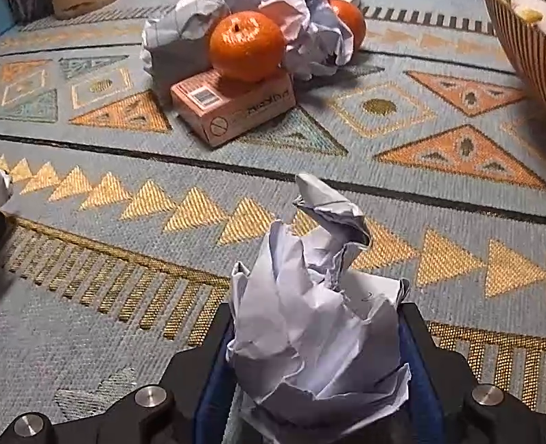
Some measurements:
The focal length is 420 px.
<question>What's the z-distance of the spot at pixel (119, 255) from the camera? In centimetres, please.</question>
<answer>Its depth is about 17.6 cm.</answer>
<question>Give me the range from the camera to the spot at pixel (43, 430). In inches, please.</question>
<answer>Its depth is about 2.7 in.</answer>
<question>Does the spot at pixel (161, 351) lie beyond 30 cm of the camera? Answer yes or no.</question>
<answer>No</answer>
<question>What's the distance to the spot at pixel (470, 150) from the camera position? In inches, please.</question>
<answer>About 7.5 in.</answer>
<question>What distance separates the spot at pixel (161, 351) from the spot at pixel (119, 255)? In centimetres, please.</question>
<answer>Straight line: 5.2 cm.</answer>
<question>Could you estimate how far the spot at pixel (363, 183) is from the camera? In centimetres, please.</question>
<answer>I'd estimate 18.5 cm.</answer>
